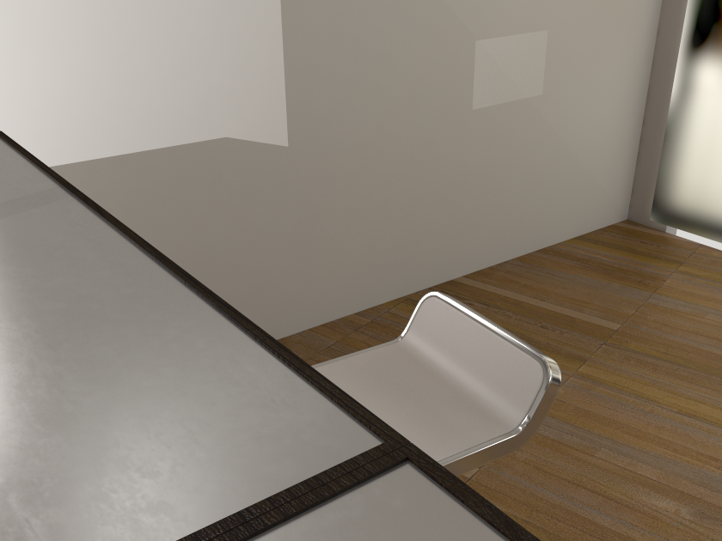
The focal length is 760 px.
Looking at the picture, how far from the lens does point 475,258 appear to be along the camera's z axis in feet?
12.4

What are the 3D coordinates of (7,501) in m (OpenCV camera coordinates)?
(-0.30, 0.19, 0.64)

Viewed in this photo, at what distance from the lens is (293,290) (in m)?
3.13

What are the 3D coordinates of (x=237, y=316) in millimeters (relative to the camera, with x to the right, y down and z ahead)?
(-152, 57, 936)

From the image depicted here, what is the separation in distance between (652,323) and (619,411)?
0.75 m

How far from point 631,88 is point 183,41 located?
258cm

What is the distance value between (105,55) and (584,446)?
6.51ft

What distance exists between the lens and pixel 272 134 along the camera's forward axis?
9.27ft

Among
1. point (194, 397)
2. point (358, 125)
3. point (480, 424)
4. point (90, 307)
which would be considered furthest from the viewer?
point (358, 125)

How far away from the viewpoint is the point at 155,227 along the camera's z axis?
2662 mm

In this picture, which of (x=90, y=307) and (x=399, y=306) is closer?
(x=90, y=307)

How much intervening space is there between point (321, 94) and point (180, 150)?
606 millimetres

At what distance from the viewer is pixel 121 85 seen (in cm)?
243

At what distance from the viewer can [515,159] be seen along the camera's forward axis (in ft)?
12.1

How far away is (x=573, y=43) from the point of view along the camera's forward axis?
145 inches

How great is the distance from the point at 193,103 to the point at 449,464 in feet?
5.70

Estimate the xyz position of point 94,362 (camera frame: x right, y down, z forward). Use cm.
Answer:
(-30, 10, 84)

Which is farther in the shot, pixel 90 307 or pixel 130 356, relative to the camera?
pixel 90 307

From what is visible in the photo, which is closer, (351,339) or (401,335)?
(401,335)

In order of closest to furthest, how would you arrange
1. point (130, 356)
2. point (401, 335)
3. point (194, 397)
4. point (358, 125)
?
point (194, 397), point (130, 356), point (401, 335), point (358, 125)

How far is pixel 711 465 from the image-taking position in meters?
2.44

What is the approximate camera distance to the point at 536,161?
3.81 m

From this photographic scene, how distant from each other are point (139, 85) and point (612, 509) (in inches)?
77.5
